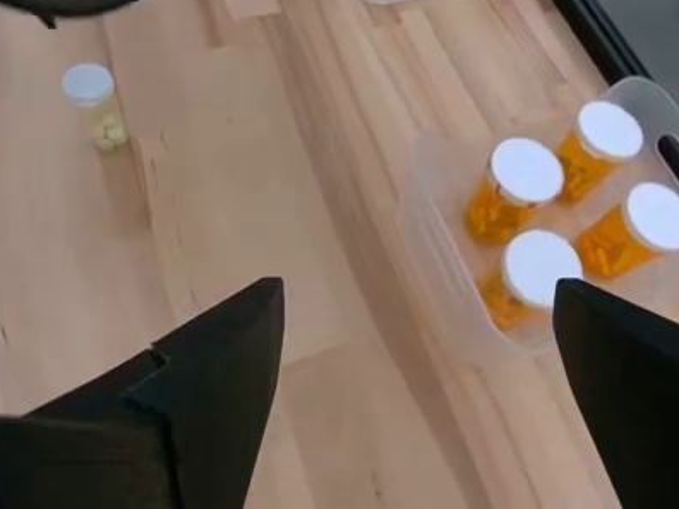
Q1. Trading the positions of the white cap near (539, 257) and the bottle near (90, 81), which of them, the white cap near (539, 257) or the bottle near (90, 81), moves to the right?
A1. the bottle

Q2. Tap the white cap near (539, 257) on its left side, camera view. Does the white cap near (539, 257) end up closer or farther, relative to the bottle near (90, 81)?
A2. farther

Q3. If fog creeps into the image from the bottom edge, which of the bottle near (90, 81) or the white cap near (539, 257) is swallowed first?
A3. the white cap

